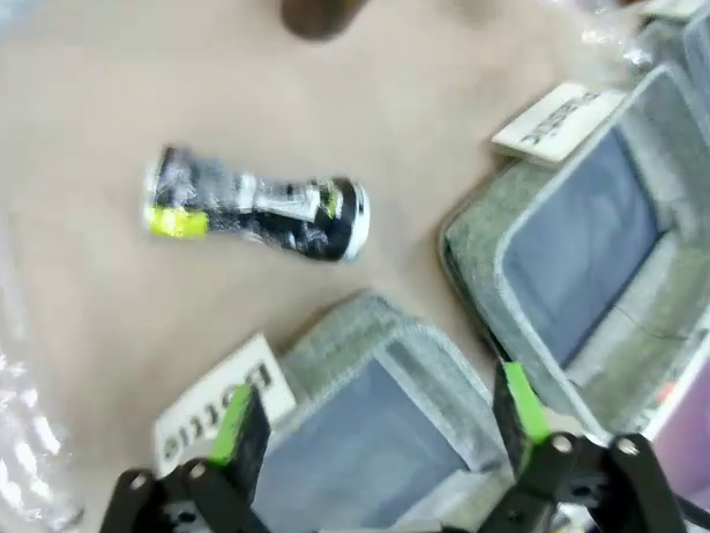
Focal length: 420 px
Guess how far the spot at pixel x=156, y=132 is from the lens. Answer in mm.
The depth is 248 millimetres.
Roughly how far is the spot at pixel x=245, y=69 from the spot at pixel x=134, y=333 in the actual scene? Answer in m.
Just about 0.196 metres.
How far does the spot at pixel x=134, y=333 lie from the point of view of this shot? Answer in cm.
25.9 centimetres from the camera.
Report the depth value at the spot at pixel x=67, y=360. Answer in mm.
It's roughly 244 millimetres from the lens.
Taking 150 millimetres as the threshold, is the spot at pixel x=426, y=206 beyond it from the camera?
Yes
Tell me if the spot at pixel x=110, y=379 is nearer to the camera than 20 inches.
Yes
